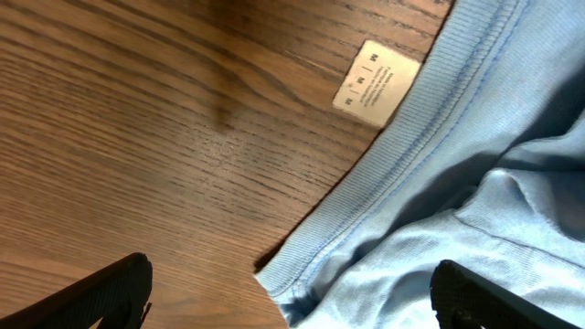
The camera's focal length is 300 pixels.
Could the fingertips reach the white care label at <382, 72> only by traveling more than 10 cm in a straight line? (yes/no) no
Holding the blue cloth at <462, 191> in place, would the gripper need a rightward shift to come in line with it? (yes/no) yes
Moving forward 2 cm, would the gripper's fingertips go farther than the blue cloth at <462, 191>? (yes/no) no
